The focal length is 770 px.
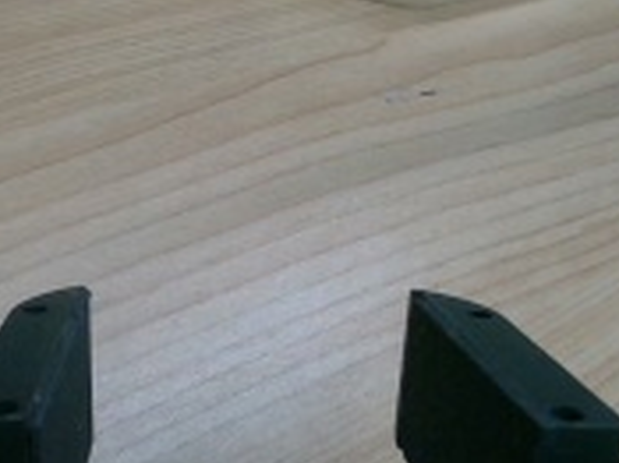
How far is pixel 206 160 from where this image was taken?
0.169 metres

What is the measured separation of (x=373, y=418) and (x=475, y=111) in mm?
101

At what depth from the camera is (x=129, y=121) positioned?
170 mm

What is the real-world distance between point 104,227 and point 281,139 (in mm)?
51

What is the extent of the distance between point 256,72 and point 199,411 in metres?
0.096

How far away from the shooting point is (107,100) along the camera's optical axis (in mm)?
173

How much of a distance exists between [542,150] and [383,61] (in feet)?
0.152

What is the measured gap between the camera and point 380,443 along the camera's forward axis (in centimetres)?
13.6

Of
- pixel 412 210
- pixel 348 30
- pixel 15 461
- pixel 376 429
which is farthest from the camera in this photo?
pixel 348 30

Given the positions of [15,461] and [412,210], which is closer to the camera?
[15,461]

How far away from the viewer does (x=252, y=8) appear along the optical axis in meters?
0.213

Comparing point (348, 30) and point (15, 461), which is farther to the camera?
point (348, 30)

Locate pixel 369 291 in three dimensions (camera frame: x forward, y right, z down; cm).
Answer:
(15.9, 1.1, 1.2)

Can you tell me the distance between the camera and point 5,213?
143 mm

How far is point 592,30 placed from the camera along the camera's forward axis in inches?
10.14

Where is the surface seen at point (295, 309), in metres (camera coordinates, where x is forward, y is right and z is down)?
(0.150, -0.003, 0.015)

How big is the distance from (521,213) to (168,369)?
96 millimetres

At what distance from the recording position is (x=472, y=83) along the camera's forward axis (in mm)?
220

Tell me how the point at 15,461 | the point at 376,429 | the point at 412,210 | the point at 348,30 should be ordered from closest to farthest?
the point at 15,461 → the point at 376,429 → the point at 412,210 → the point at 348,30

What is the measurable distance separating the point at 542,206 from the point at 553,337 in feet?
0.128

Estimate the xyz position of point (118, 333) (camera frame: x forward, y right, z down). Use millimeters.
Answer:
(134, -34, 18)

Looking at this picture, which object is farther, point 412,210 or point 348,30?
point 348,30

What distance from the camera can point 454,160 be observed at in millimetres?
195
